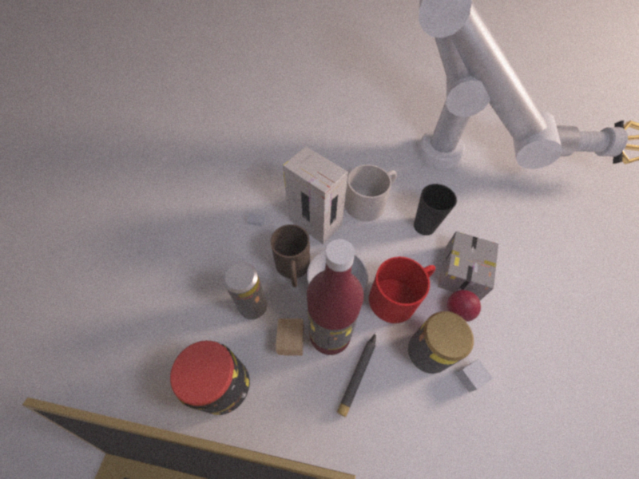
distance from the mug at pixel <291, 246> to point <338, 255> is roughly 14 inches
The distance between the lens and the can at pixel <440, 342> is 19 inches.
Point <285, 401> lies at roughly 22 inches from the camera.
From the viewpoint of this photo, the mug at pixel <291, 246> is 27 inches away.
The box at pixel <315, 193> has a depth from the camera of 23 inches.
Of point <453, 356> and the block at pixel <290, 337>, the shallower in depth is point <453, 356>.
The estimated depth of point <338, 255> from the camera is 14 inches.
